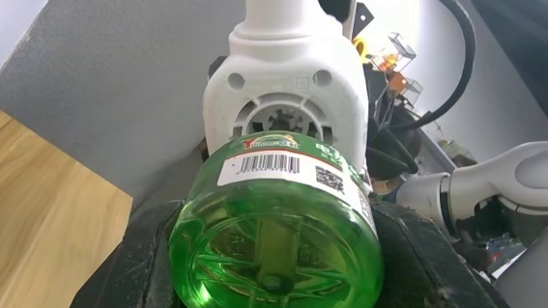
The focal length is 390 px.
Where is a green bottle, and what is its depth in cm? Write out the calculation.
Location: (275, 261)
Edges: (171, 257), (372, 223)
Span in pixels = √((372 - 171)² + (257 - 223)²) = 204 px
True span ≈ 4.0 cm
Distance from the camera = focal length × true span / span in pixels = 390 × 4.0 / 204 = 7.6 cm
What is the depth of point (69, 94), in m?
0.752
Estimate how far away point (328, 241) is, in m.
0.073
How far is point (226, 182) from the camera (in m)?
0.074
